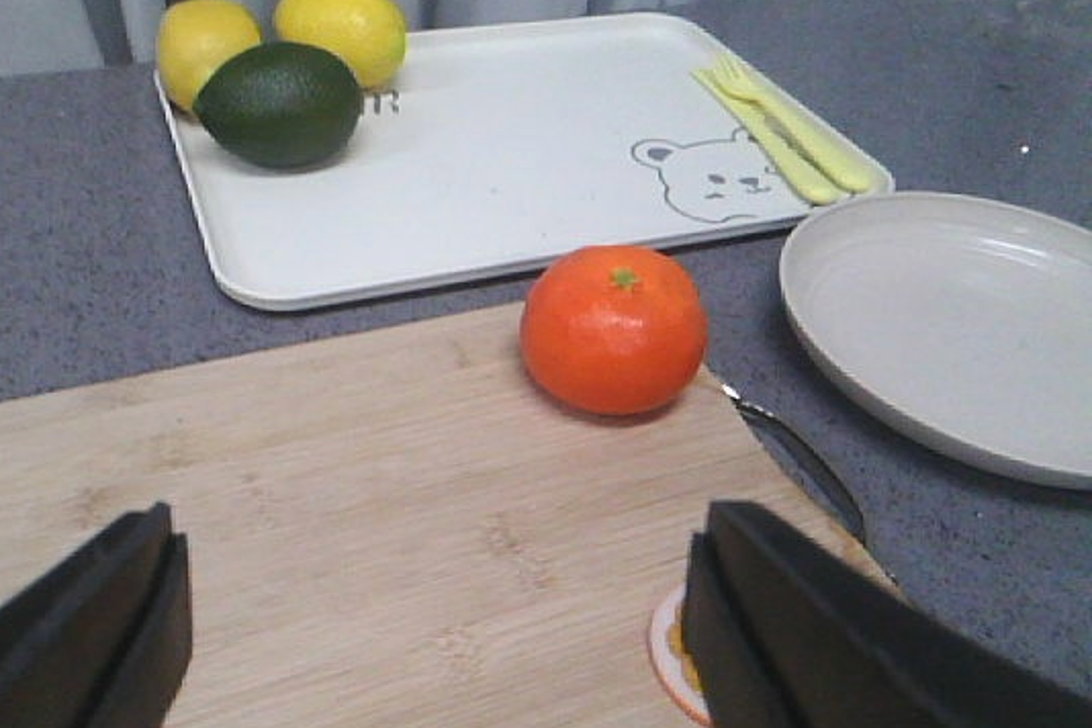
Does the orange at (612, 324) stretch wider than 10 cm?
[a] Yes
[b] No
[b]

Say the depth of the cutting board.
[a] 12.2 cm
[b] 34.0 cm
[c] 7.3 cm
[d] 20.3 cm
[b]

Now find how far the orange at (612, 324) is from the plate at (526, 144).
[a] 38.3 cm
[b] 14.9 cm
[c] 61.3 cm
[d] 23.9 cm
[d]

